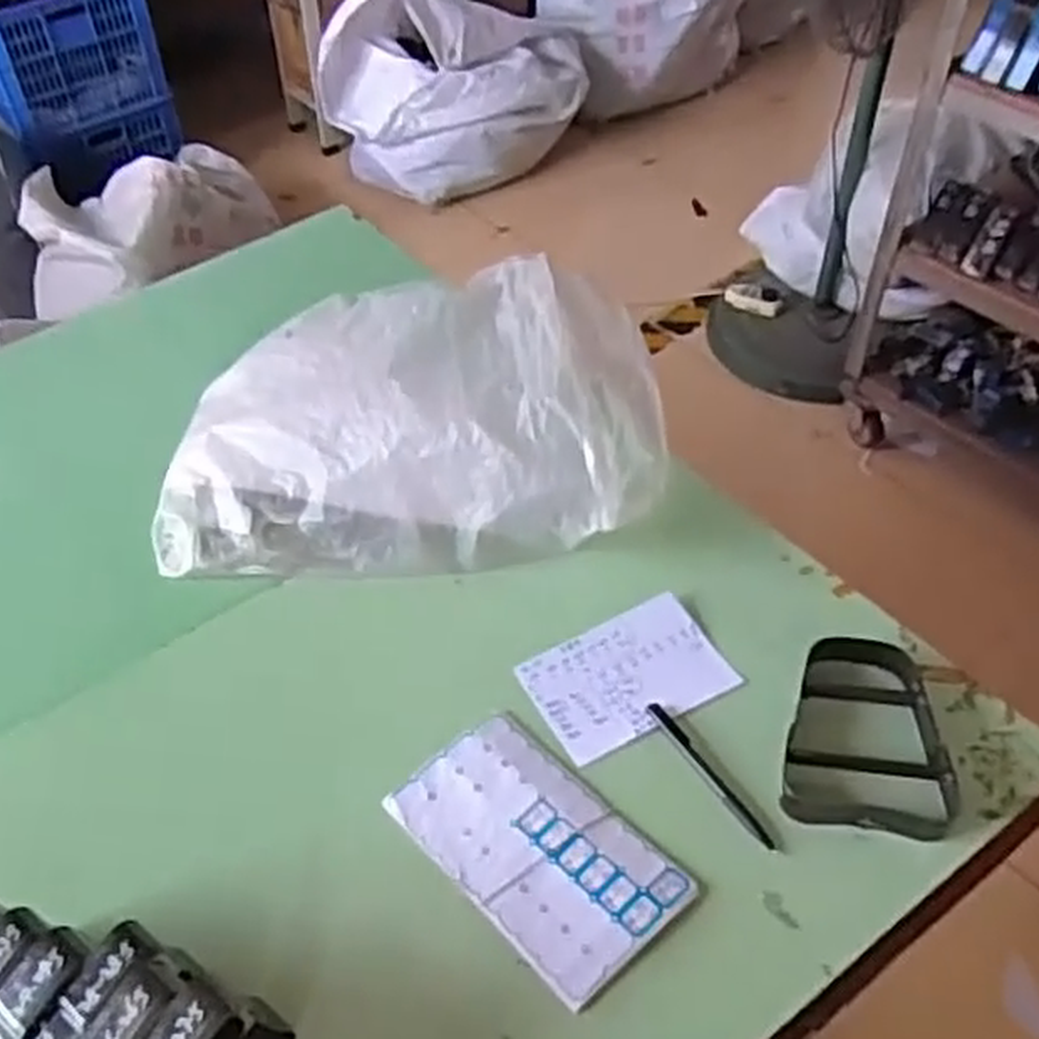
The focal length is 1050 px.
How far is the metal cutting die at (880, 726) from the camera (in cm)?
80.2
